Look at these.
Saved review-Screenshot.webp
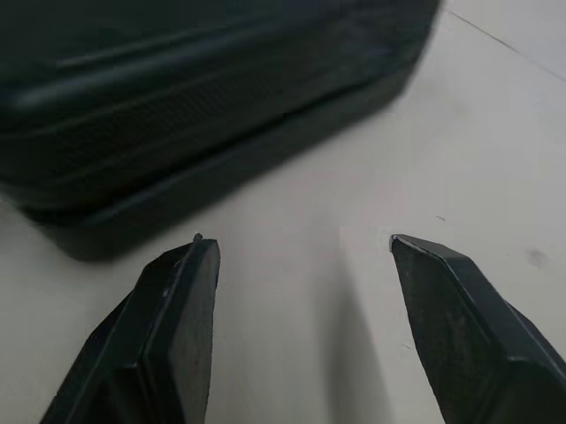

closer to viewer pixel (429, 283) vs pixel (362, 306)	pixel (429, 283)
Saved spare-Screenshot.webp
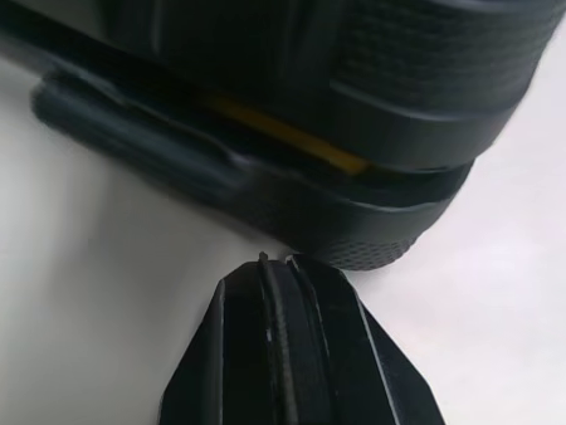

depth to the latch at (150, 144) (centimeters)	8.4
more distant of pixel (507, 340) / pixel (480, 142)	pixel (507, 340)
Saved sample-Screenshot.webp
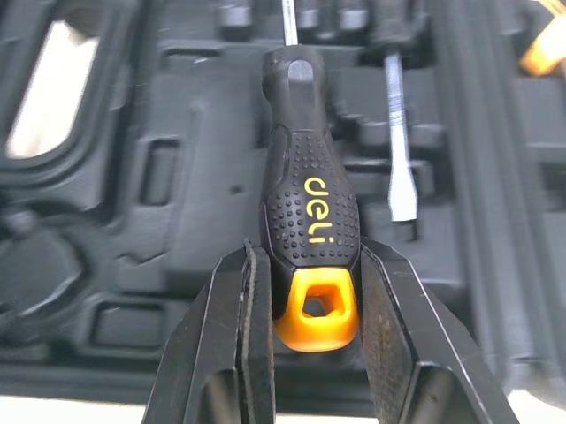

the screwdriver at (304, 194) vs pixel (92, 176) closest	screwdriver at (304, 194)
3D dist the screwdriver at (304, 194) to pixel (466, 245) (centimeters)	6.4
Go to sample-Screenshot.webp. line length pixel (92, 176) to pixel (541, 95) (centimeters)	17.3
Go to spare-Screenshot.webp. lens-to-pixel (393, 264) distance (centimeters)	9.7
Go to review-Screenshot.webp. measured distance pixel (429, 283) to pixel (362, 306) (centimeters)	4.4
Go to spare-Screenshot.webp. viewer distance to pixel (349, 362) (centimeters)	6.3
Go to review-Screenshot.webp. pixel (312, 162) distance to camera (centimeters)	15.9
